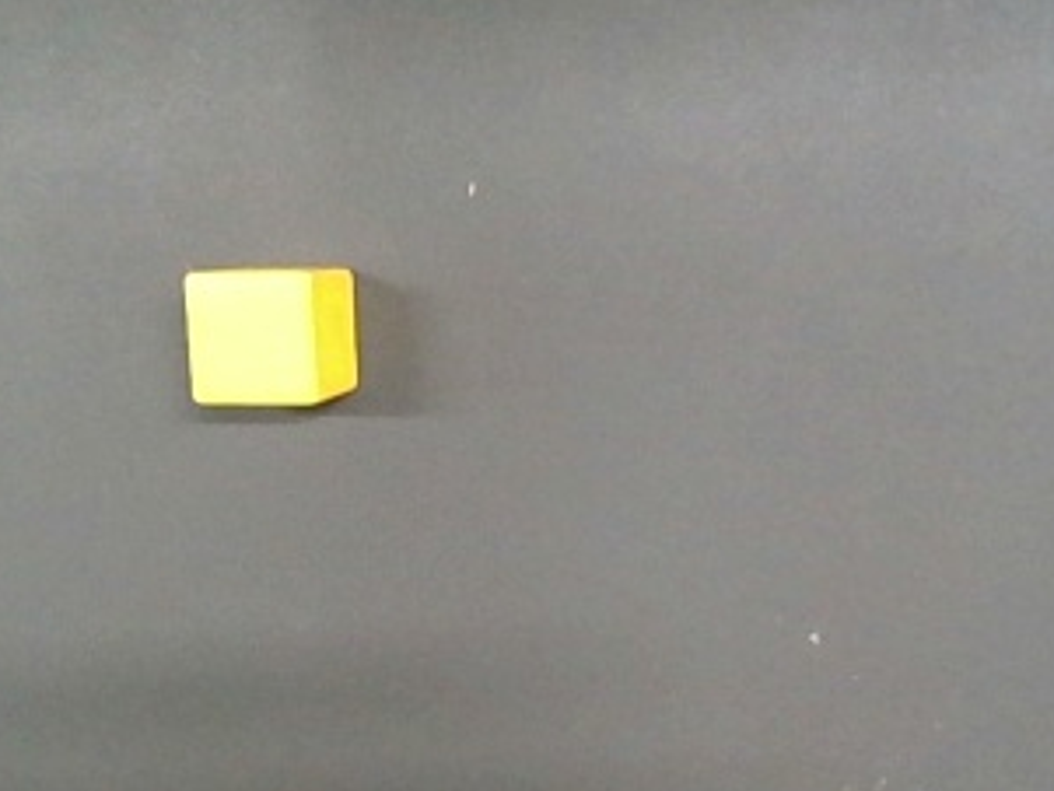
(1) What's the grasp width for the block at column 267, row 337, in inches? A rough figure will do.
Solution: Maybe 3 inches.
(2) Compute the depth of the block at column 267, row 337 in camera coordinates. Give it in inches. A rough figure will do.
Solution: About 20 inches.
